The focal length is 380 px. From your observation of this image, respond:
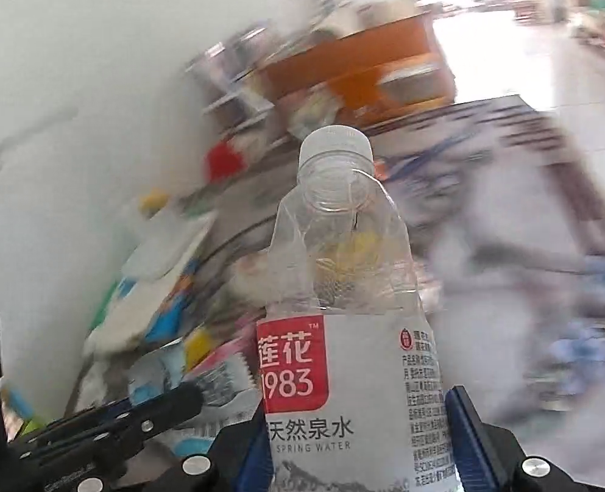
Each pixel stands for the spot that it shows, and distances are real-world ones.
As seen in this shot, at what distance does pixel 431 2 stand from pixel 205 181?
4932 mm

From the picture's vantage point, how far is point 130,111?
0.916 m

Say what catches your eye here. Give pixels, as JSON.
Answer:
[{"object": "clear plastic bottle", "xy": [350, 379]}]

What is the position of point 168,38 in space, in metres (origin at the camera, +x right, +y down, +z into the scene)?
(-0.486, -0.723, 1.099)

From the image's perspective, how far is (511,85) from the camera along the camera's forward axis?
90.25 inches

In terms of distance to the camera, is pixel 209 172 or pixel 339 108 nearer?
pixel 339 108

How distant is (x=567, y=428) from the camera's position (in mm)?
205

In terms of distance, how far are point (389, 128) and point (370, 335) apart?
66.3cm

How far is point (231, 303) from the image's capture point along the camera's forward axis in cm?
51.6

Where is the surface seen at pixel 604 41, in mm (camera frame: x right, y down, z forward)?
(2371, -1900, 2036)

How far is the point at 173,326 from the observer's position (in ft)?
1.764

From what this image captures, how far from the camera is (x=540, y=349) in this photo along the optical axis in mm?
265

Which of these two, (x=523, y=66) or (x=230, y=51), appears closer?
(x=230, y=51)

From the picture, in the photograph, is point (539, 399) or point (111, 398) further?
point (111, 398)

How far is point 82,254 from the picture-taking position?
71.5 centimetres

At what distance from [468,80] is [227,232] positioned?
2734 millimetres

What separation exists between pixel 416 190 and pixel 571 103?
2.189 m

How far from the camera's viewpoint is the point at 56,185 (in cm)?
67.9
